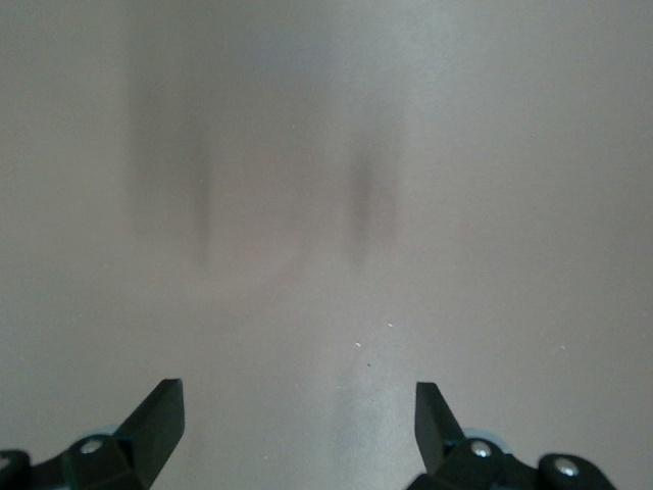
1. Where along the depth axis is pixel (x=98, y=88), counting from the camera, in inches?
9.2 inches.
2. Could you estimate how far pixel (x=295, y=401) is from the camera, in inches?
10.0 inches.
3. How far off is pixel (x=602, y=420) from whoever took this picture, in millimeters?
256 millimeters.
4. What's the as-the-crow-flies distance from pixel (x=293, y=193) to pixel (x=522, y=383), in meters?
0.191 meters.
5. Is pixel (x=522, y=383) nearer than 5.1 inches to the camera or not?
No.
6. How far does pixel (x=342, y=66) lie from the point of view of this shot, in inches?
9.1 inches.
